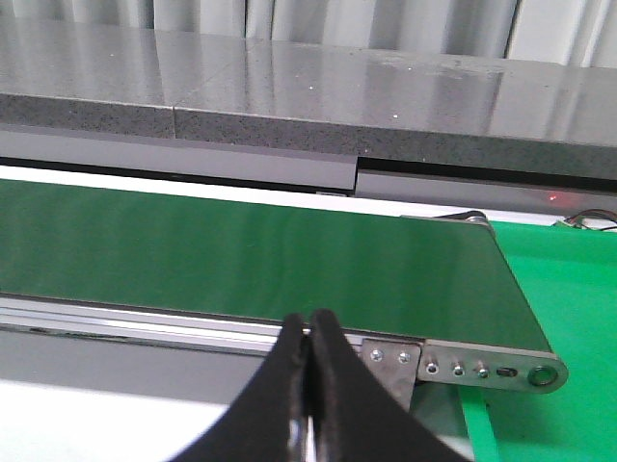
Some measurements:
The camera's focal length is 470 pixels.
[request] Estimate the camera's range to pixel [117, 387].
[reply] 31.5 cm
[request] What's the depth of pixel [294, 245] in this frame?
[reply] 35.2 cm
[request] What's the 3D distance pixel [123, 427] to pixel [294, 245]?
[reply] 16.0 cm
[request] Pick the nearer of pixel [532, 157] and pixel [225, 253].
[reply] pixel [225, 253]
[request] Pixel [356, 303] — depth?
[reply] 29.6 cm
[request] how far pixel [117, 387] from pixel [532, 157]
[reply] 48.1 cm
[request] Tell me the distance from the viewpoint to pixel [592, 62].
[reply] 105.8 cm
